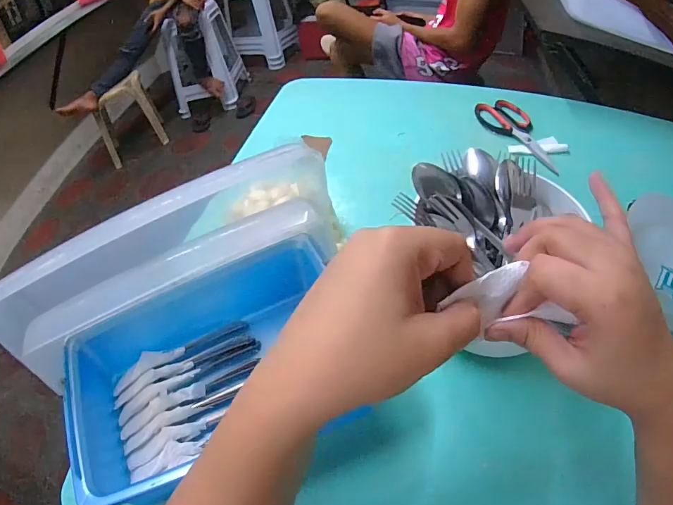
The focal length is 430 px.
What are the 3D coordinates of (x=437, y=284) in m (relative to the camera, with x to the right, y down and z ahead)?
(0.054, 0.016, 0.226)

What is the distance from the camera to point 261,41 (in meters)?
2.574

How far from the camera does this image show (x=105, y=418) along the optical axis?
15.00 inches

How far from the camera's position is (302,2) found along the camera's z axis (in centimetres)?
253.4

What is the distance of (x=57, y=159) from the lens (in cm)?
206.4

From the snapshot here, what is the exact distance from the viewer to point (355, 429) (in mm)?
392

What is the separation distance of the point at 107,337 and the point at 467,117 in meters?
0.653

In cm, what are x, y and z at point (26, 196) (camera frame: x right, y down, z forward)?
(-167.6, -37.4, 191.1)

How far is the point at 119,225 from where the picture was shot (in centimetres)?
28.8

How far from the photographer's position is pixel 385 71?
1.301m

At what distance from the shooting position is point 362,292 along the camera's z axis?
0.614 ft

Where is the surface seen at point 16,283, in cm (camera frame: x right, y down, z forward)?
(-23.5, 1.3, 25.5)

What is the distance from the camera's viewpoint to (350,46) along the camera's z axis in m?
1.412
